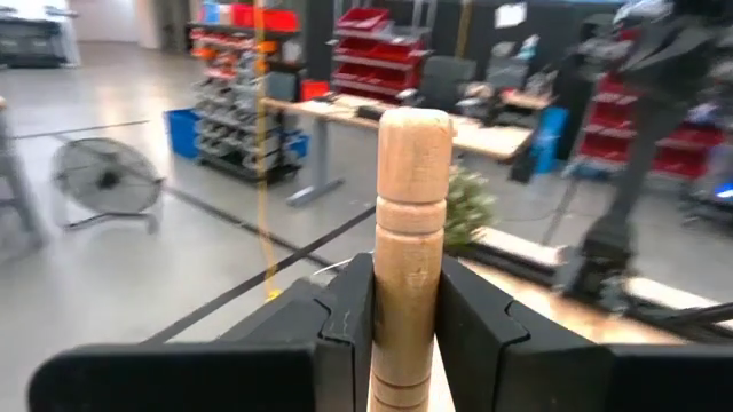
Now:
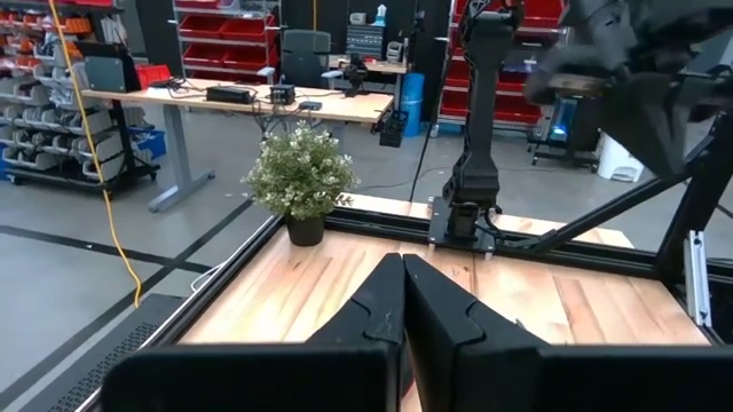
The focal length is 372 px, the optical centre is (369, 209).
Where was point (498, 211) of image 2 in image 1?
[635, 273]
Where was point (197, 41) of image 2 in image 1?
[349, 62]
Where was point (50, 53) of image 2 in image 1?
[245, 66]
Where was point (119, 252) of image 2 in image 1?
[261, 235]
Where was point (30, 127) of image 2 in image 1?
[218, 122]
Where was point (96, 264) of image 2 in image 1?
[242, 241]
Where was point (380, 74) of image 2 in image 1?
[518, 107]
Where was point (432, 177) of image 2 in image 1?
[558, 220]
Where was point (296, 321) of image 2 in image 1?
hidden
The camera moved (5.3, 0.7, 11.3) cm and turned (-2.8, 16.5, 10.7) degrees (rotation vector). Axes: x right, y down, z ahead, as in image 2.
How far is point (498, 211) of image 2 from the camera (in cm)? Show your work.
In image 1: (635, 273)
Lens distortion: small
Corrected for the turn = (635, 273) rotated by (2.8, -16.5, -10.7) degrees = (502, 213)
Parallax in x = 502 - 498 = 4 px, too small to triangulate
Depth ≈ 86.0 cm
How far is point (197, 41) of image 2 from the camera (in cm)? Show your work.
In image 1: (349, 62)
Lens distortion: small
Corrected for the turn = (349, 62) rotated by (2.8, -16.5, -10.7) degrees = (203, 47)
Parallax in x = 203 - 197 = 6 px, too small to triangulate
Depth ≈ 468.1 cm
